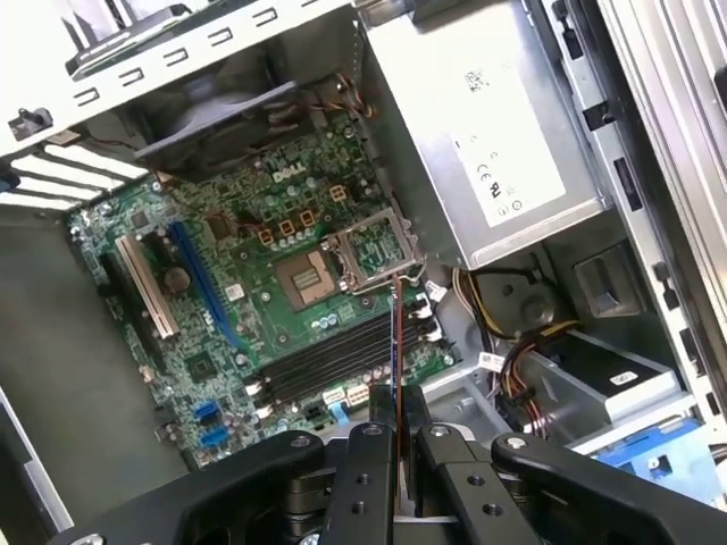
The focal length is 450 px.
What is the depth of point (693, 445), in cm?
22.6
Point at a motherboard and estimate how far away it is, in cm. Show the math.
Position in the image: (243, 281)
Opposite edges: (131, 350), (408, 229)
Apparent span = √((408 - 131)² + (350 - 229)²) = 302 px
True span ≈ 24.6 cm
Distance from the camera = focal length · true span / apparent span = 450 · 24.6 / 302 = 36.7 cm
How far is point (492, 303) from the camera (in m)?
0.381
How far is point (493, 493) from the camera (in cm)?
8.5
